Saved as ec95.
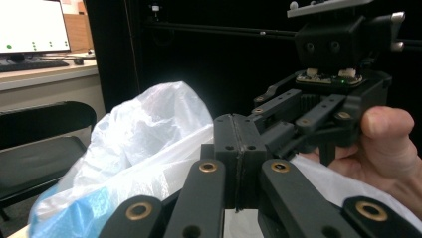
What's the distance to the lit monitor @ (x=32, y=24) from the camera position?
It's roughly 57 inches from the lens.

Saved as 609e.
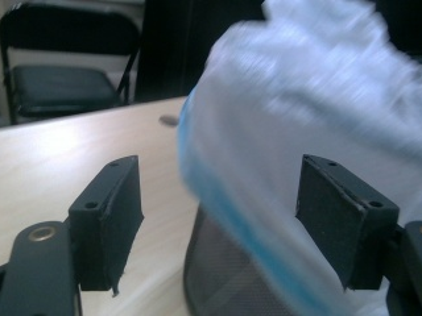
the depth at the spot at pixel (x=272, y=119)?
5 inches from the camera.

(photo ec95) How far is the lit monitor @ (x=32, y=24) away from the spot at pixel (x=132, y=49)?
It comes to 26 inches.

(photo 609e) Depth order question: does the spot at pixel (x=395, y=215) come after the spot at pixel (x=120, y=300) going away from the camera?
No.

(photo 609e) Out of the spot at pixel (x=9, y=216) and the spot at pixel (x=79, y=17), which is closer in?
I'd say the spot at pixel (x=9, y=216).

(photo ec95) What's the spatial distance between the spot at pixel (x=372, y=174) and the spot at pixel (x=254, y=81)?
Somewhere around 41 inches.

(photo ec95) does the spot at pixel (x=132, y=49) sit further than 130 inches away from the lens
No.

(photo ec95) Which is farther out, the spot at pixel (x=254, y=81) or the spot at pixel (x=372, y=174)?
The farther one is the spot at pixel (x=254, y=81).

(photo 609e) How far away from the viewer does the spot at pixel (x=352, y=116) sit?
It's roughly 4 inches from the lens.

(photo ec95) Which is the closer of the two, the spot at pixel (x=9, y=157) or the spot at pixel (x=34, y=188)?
The spot at pixel (x=34, y=188) is nearer.

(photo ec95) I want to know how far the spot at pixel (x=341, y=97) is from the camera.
Roughly 7 inches from the viewpoint.

